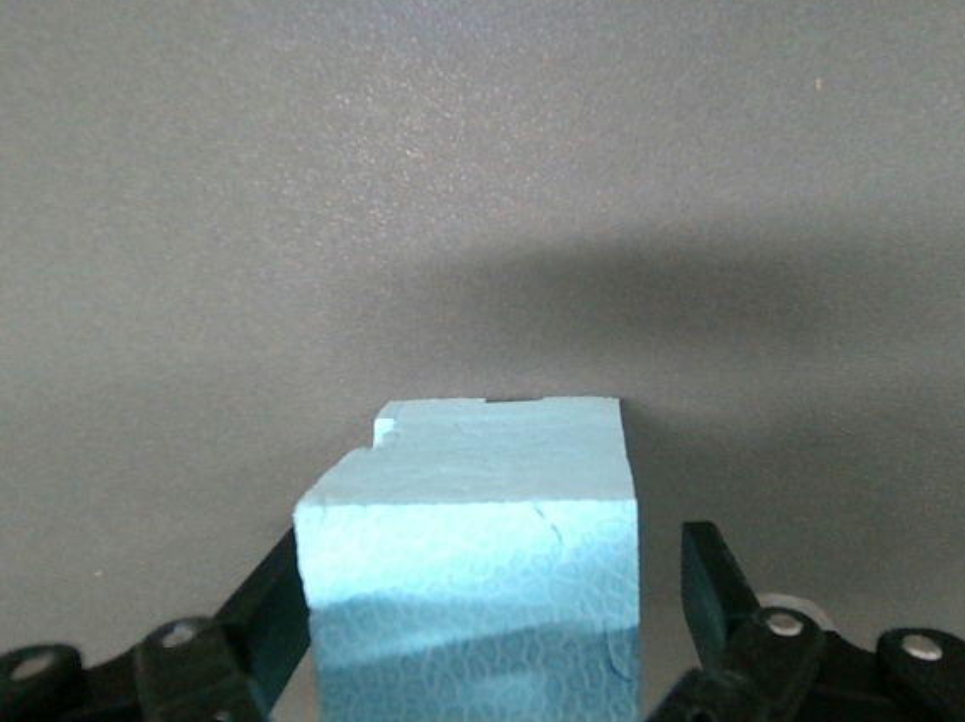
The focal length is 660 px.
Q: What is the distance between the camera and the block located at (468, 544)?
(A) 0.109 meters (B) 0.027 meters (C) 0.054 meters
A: A
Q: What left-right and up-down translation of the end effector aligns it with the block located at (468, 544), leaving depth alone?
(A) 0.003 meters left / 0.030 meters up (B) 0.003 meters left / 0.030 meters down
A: A
